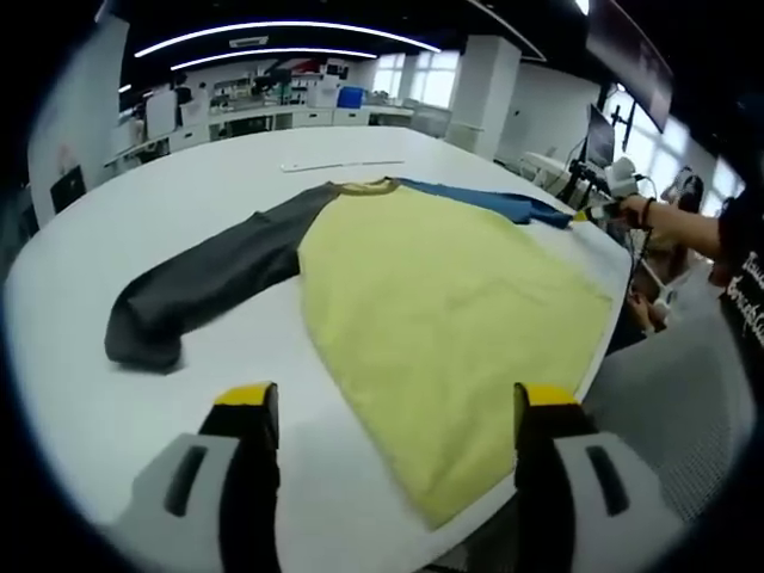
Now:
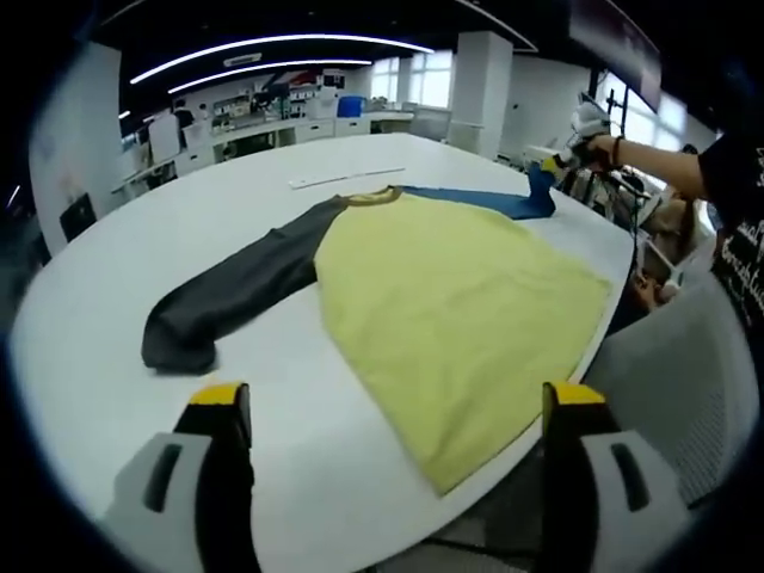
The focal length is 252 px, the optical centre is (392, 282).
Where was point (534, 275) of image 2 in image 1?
[534, 283]
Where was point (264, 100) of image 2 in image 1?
[265, 85]
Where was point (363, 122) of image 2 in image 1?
[362, 114]
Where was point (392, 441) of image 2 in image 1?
[377, 464]
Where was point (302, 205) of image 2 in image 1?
[292, 191]
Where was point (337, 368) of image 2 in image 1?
[316, 375]
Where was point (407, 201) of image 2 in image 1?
[404, 194]
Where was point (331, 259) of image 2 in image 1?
[317, 250]
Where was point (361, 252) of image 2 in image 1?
[350, 244]
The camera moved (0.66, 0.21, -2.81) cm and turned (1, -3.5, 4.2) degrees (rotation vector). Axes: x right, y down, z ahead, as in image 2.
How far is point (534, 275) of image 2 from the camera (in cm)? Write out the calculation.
Match in image 1: (534, 283)
Lens distortion: too large to triangulate
Depth ≈ 29.3 cm
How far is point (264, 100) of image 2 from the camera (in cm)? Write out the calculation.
Match in image 1: (265, 85)
Lens distortion: too large to triangulate
Depth ≈ 391.5 cm
